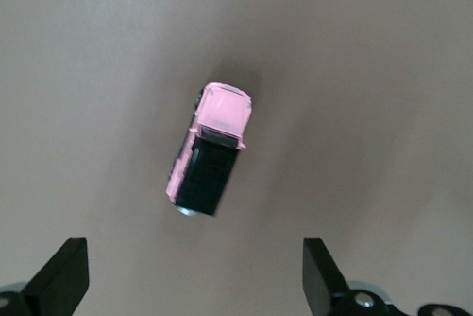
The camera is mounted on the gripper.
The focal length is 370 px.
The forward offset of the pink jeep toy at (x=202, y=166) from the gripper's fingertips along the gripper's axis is 0.172 m.
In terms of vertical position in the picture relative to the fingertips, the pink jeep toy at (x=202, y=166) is further up.
